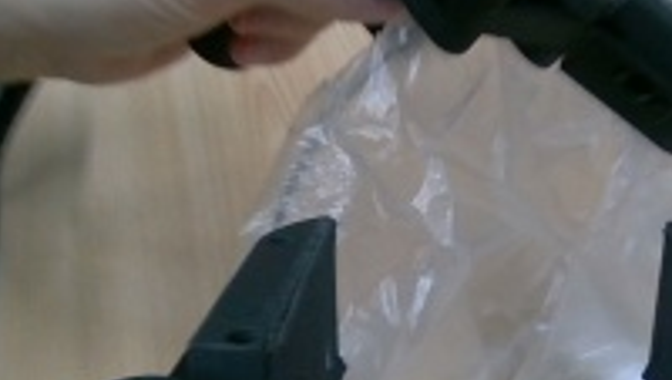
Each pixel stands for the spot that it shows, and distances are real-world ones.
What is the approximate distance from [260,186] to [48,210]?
0.340ft

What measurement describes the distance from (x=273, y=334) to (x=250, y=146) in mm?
303

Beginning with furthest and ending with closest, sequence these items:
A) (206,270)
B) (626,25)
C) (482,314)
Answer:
(206,270) > (482,314) > (626,25)

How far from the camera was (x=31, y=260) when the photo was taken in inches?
13.84

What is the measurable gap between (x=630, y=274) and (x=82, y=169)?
10.56 inches

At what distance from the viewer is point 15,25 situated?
0.629 feet

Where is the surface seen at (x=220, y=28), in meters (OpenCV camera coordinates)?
(-0.030, -0.043, 0.203)

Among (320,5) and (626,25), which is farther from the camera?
(320,5)

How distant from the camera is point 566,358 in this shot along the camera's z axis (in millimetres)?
262

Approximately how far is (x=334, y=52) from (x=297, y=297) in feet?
1.11

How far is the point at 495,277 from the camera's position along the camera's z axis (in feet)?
0.95

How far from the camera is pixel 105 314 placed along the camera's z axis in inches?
12.68

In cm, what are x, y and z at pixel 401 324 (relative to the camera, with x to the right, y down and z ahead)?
(2.6, 5.3, 28.4)

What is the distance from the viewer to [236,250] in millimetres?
331

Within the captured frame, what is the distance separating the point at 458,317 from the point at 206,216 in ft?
0.43

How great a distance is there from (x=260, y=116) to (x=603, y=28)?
0.27m

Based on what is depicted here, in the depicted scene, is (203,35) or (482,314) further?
(482,314)

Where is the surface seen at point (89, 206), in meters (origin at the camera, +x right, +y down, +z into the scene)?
(-0.116, 0.009, 0.368)

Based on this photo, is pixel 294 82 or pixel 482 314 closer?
pixel 482 314

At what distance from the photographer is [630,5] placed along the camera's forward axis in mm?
134

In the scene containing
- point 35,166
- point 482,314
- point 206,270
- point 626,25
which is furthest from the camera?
point 35,166

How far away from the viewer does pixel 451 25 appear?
0.13 metres

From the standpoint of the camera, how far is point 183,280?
0.33 metres
